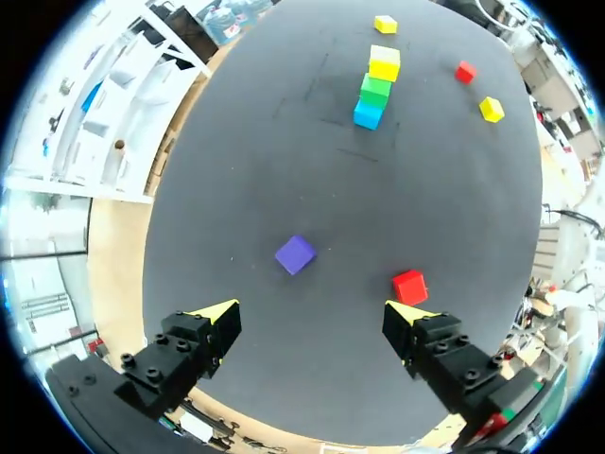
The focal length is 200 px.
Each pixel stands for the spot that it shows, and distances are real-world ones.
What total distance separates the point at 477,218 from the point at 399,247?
129mm

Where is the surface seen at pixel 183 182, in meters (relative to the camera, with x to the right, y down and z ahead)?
(-0.203, -0.078, 0.264)

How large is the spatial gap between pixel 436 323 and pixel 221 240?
258mm

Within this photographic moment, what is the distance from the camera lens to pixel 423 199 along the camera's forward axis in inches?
8.41

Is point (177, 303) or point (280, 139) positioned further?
point (177, 303)

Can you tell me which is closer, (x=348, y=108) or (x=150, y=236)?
(x=348, y=108)

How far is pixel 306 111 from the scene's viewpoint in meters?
0.236

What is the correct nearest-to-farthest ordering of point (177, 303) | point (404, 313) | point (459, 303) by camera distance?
1. point (404, 313)
2. point (459, 303)
3. point (177, 303)

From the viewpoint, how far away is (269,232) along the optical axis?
0.794 ft

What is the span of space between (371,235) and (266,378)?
26.9 centimetres

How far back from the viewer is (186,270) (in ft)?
0.862

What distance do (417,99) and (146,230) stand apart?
69.48 inches

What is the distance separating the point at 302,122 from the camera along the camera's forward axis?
0.236 metres

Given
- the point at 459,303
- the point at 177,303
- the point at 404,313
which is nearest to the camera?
the point at 404,313

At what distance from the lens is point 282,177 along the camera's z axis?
0.240m

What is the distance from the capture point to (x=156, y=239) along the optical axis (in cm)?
27.4

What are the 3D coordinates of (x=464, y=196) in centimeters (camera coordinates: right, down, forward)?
(20.3, -4.6, 20.4)

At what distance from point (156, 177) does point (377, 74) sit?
5.233 feet

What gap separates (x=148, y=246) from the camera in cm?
27.7

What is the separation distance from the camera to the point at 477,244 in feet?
0.657

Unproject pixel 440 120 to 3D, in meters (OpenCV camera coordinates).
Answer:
(0.183, -0.157, 0.207)

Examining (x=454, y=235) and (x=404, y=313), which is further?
(x=454, y=235)

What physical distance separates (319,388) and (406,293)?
7.81 inches
